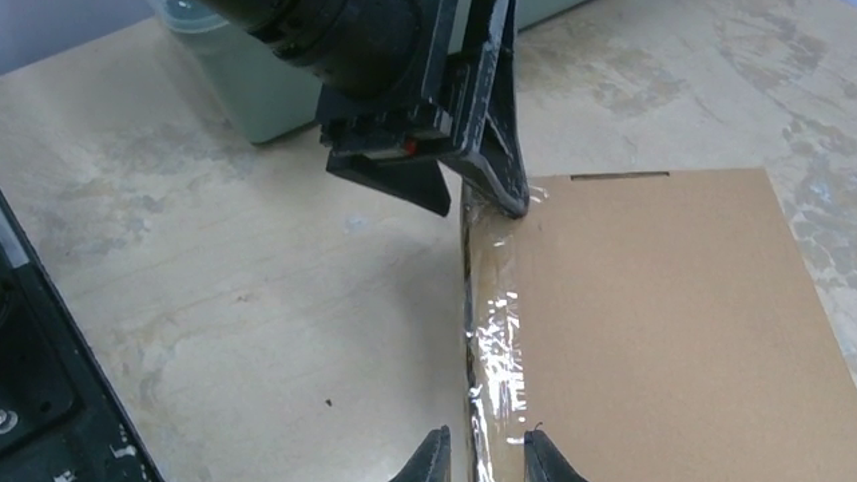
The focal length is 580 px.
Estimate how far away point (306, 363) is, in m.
0.350
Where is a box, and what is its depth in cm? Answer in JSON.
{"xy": [654, 351], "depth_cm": 27.1}
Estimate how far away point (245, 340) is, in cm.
35.8
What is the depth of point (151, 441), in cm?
32.5
